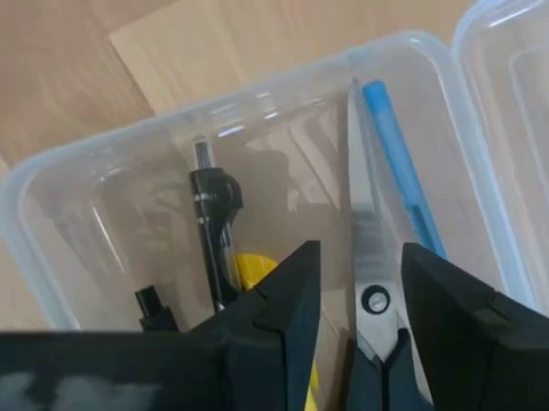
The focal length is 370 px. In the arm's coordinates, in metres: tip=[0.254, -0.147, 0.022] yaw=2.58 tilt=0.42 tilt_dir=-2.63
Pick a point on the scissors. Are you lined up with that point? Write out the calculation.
Scissors: at (365, 241)
Where the gripper would land: (337, 255)
Error right in the image ~ 0.011 m
Error up in the image ~ 0.006 m
Image right, in the arm's axes = (cos(yaw), sin(yaw)) = (cos(2.58), sin(2.58)) = (-0.846, 0.533)
Image up, in the arm's axes = (-sin(yaw), cos(yaw)) = (-0.533, -0.846)
Move = error right * image right + error up * image up = 0.011 * (-0.846, 0.533) + 0.006 * (-0.533, -0.846) = (-0.013, 0.001) m
Target = tip + move = (0.254, -0.147) + (-0.013, 0.001) = (0.241, -0.146) m
Length of the move = sqrt((-0.013)**2 + 0.001**2) = 0.013 m
Lined up (within 0.02 m)? 0.013 < 0.02, so yes
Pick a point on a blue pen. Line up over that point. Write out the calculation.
Blue pen: at (403, 171)
Where the gripper would land: (337, 255)
Error right in the image ~ 0.026 m
Error up in the image ~ 0.033 m
Image right, in the arm's axes = (cos(yaw), sin(yaw)) = (cos(2.58), sin(2.58)) = (-0.846, 0.533)
Image up, in the arm's axes = (-sin(yaw), cos(yaw)) = (-0.533, -0.846)
Move = error right * image right + error up * image up = 0.026 * (-0.846, 0.533) + 0.033 * (-0.533, -0.846) = (-0.040, -0.014) m
Target = tip + move = (0.254, -0.147) + (-0.040, -0.014) = (0.214, -0.161) m
Length of the move = sqrt((-0.040)**2 + (-0.014)**2) = 0.042 m
Lined up before moving (within 0.02 m)? 0.042 >= 0.02, so no
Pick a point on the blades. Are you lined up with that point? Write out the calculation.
Blades: at (357, 171)
Where the gripper would land: (337, 255)
Error right in the image ~ 0.007 m
Error up in the image ~ 0.032 m
Image right, in the arm's axes = (cos(yaw), sin(yaw)) = (cos(2.58), sin(2.58)) = (-0.846, 0.533)
Image up, in the arm's axes = (-sin(yaw), cos(yaw)) = (-0.533, -0.846)
Move = error right * image right + error up * image up = 0.007 * (-0.846, 0.533) + 0.032 * (-0.533, -0.846) = (-0.023, -0.023) m
Target = tip + move = (0.254, -0.147) + (-0.023, -0.023) = (0.231, -0.170) m
Length of the move = sqrt((-0.023)**2 + (-0.023)**2) = 0.033 m
Lined up (within 0.02 m)? 0.033 >= 0.02, so no
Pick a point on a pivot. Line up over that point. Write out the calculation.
Pivot: at (374, 299)
Where the gripper would land: (337, 255)
Error right in the image ~ 0.014 m
Error up in the image ~ -0.017 m
Image right, in the arm's axes = (cos(yaw), sin(yaw)) = (cos(2.58), sin(2.58)) = (-0.846, 0.533)
Image up, in the arm's axes = (-sin(yaw), cos(yaw)) = (-0.533, -0.846)
Move = error right * image right + error up * image up = 0.014 * (-0.846, 0.533) + (-0.017) * (-0.533, -0.846) = (-0.003, 0.022) m
Target = tip + move = (0.254, -0.147) + (-0.003, 0.022) = (0.251, -0.125) m
Length of the move = sqrt((-0.003)**2 + 0.022**2) = 0.022 m
Lined up before moving (within 0.02 m)? 0.022 >= 0.02, so no
